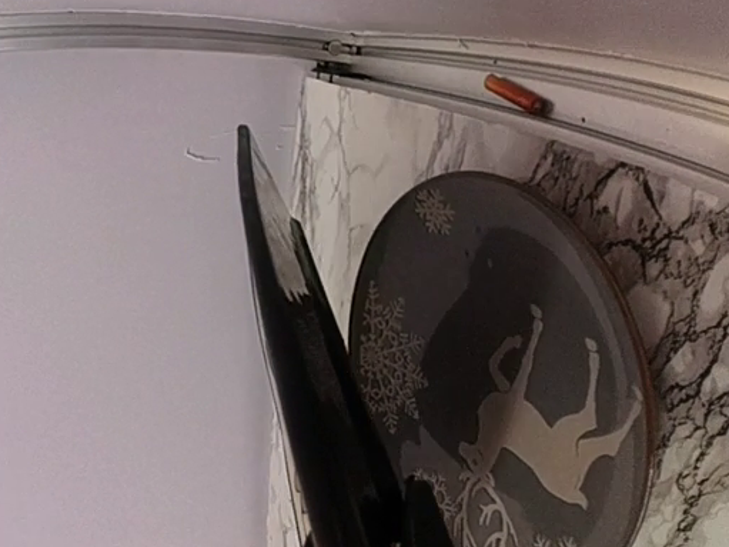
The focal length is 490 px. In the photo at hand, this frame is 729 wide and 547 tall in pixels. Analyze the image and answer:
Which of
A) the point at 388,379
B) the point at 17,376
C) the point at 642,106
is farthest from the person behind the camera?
the point at 17,376

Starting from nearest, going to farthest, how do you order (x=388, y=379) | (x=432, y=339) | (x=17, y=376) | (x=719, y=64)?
(x=719, y=64), (x=432, y=339), (x=388, y=379), (x=17, y=376)

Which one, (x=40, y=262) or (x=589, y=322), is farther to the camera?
(x=40, y=262)

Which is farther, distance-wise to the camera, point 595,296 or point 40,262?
point 40,262

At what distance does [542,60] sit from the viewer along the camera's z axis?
0.24 meters

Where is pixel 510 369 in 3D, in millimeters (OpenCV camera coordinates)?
(64, 42, 209)

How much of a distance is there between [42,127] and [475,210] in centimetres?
37.5

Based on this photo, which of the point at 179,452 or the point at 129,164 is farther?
the point at 179,452

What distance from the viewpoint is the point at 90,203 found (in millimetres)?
403

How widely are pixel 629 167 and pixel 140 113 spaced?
0.39 m

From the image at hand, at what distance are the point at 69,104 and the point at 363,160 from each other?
0.27 meters

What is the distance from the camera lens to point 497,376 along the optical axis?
217 millimetres

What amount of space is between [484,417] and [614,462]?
0.266 feet

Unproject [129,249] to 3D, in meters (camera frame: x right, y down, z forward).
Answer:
(-0.228, -0.023, 0.438)

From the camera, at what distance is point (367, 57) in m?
0.41

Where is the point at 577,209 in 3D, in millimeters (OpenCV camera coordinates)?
(85, -25, 182)

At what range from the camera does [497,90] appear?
0.26 metres

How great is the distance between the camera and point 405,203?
0.25 metres

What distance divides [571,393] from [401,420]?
131 mm

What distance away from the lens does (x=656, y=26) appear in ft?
0.48

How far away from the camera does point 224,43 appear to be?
0.39 meters

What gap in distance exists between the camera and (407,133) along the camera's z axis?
11.07 inches

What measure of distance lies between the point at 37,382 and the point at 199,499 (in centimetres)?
28.8
